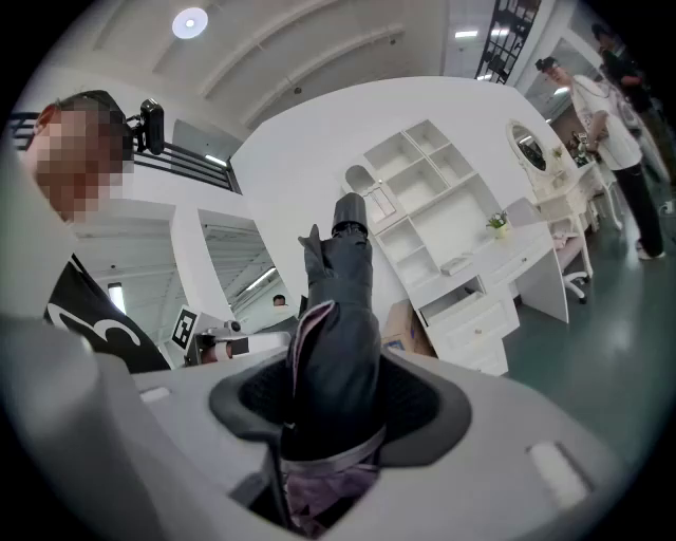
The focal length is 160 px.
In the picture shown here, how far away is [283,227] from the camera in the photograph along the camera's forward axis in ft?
5.938

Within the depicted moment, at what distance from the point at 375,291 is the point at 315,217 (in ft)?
3.261

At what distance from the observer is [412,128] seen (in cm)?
104.5

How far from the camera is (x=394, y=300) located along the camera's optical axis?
143.0cm

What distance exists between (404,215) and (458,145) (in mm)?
1028

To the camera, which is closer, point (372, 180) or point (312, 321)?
point (312, 321)

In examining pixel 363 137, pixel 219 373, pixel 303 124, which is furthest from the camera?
pixel 303 124

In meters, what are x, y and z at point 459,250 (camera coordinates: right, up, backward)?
(1.081, 0.160, -1.222)

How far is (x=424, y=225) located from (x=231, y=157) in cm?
314.1

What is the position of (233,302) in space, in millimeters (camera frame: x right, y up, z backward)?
(-3545, -1145, -4760)

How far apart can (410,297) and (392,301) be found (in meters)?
0.408

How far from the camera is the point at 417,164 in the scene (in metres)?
1.105

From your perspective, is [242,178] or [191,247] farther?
[242,178]

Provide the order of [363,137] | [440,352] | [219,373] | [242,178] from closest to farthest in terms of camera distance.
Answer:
[219,373] < [440,352] < [363,137] < [242,178]

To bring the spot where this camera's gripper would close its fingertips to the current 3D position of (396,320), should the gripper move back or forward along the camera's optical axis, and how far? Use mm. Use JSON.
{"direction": "forward", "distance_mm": 899}

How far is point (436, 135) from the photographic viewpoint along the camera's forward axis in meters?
1.041

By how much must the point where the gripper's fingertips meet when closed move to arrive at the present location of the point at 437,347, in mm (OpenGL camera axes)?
(420, -274, -458)

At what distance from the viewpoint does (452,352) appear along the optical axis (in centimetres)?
54.0

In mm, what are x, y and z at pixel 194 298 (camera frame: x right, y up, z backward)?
(-1006, -207, -881)

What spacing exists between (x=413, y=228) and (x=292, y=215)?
131.1cm

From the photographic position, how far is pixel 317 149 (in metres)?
1.592

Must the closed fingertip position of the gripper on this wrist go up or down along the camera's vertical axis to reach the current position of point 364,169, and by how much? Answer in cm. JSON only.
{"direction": "up", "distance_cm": 89.8}

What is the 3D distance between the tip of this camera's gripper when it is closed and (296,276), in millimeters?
1758

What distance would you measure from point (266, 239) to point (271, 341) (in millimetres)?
1987

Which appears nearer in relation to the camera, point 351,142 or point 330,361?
point 330,361

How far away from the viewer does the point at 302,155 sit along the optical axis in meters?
1.658

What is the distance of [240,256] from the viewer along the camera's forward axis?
304.1cm
